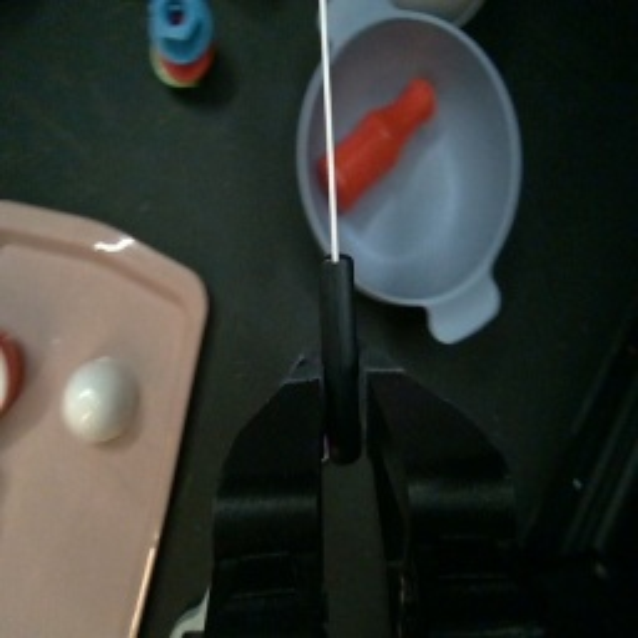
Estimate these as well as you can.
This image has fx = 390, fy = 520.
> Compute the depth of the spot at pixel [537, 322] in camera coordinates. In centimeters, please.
It's roughly 24.9 centimeters from the lens.
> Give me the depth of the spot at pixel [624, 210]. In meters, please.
That's 0.258 meters.
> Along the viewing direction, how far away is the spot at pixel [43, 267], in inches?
I'd estimate 8.9 inches.
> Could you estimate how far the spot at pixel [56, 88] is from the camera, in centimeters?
23.4 centimeters.
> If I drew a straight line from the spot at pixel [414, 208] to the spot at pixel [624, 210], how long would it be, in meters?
Estimated: 0.143 meters.
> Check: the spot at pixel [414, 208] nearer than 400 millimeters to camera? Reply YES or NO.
YES
